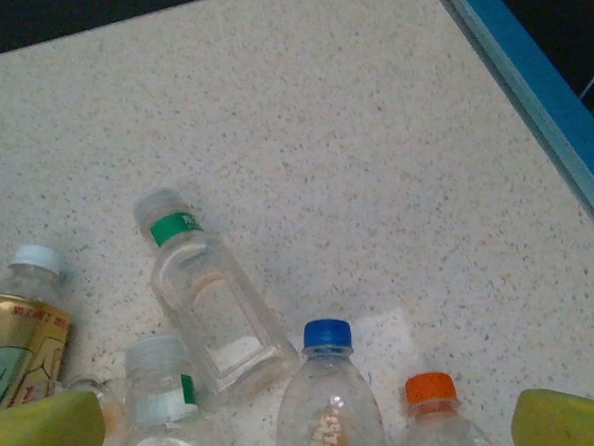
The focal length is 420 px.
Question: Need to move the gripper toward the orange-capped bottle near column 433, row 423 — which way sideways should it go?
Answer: right

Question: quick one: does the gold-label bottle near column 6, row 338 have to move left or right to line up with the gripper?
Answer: right

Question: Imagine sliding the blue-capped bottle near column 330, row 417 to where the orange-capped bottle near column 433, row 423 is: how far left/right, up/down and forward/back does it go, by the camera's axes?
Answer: right 0.060 metres; down 0.008 metres; forward 0.013 metres

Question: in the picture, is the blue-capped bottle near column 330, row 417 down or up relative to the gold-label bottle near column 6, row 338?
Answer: down

